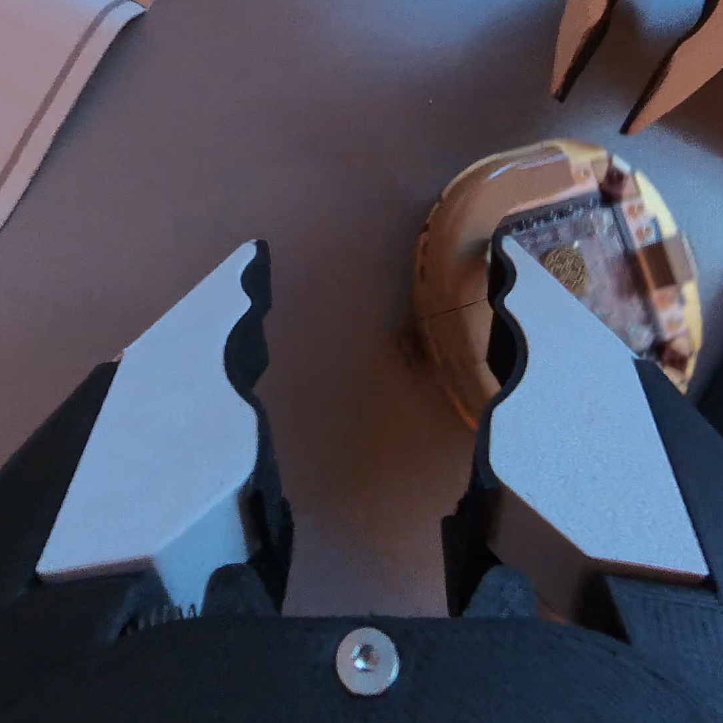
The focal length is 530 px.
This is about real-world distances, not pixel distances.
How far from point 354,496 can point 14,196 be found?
147mm

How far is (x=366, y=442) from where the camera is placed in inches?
7.70

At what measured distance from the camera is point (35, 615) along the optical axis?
0.208 ft

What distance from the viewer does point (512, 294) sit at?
10.5cm

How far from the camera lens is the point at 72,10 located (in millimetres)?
162

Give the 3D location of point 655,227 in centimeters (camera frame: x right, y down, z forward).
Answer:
(9.8, -4.5, 16.7)

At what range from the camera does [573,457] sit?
76mm

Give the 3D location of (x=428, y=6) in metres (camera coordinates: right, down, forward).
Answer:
(0.028, -0.146, 0.199)

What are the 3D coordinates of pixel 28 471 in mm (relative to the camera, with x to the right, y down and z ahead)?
(-45, 14, 78)

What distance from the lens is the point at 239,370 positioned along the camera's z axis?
0.329ft

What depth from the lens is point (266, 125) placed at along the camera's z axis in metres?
0.185

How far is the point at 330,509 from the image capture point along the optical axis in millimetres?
193

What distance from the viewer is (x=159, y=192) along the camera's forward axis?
0.581ft

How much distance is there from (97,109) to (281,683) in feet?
0.599
